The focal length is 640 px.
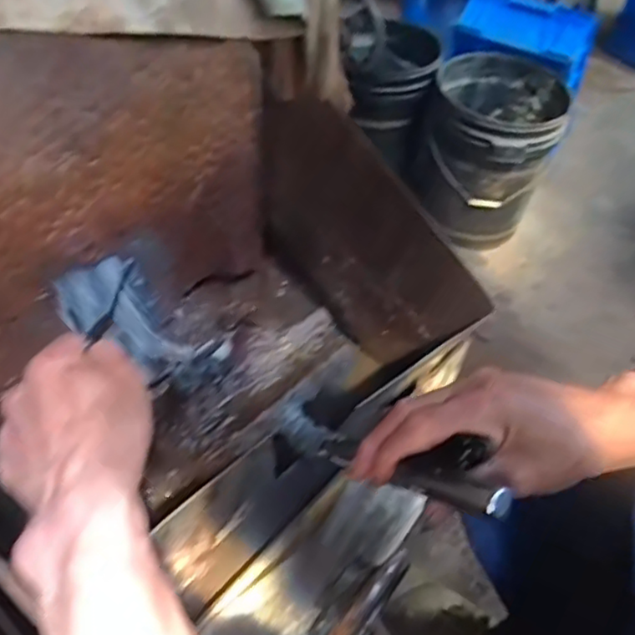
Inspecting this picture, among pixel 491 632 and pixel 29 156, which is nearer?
pixel 29 156

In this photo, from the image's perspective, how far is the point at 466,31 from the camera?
171.3 cm

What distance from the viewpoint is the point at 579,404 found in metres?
0.375

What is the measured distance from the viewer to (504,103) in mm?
1831

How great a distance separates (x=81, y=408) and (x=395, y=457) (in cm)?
17.3

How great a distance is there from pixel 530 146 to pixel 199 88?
1.137 metres

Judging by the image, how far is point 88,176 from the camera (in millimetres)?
507

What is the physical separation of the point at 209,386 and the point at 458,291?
23.2 centimetres

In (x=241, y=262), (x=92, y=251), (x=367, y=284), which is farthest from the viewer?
(x=241, y=262)

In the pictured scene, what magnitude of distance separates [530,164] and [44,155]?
1.353m

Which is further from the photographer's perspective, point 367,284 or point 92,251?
point 367,284

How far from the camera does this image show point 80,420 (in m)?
0.323

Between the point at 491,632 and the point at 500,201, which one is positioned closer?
the point at 491,632

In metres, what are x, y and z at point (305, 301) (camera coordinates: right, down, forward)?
(-0.014, -0.019, 0.749)

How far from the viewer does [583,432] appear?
36.6 cm

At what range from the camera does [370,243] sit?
1.992 feet

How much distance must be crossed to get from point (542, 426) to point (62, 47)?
0.409 metres

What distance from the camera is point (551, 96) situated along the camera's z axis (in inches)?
69.19

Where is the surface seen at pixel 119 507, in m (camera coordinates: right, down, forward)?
(-0.088, 0.085, 0.288)

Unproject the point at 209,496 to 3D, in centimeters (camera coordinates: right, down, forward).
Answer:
(-6.8, 11.3, 40.5)

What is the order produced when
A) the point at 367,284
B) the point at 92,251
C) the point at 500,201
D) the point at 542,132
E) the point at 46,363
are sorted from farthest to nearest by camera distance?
the point at 500,201 → the point at 542,132 → the point at 367,284 → the point at 92,251 → the point at 46,363

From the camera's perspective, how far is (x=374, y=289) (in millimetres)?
633

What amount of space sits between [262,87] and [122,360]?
0.359 meters
